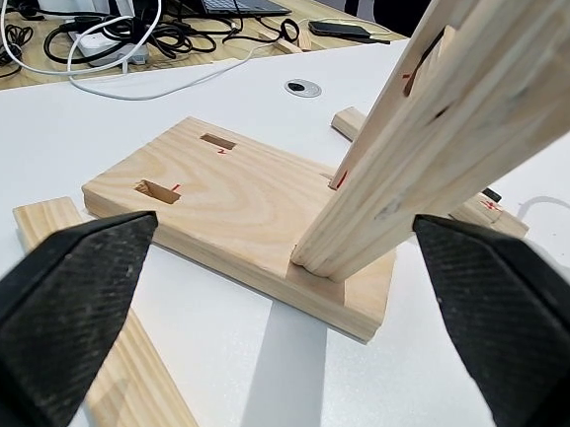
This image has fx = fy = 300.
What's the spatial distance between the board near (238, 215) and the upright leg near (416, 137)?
15.0 cm

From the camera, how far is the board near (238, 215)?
22.1 cm

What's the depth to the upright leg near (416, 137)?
9.4 cm

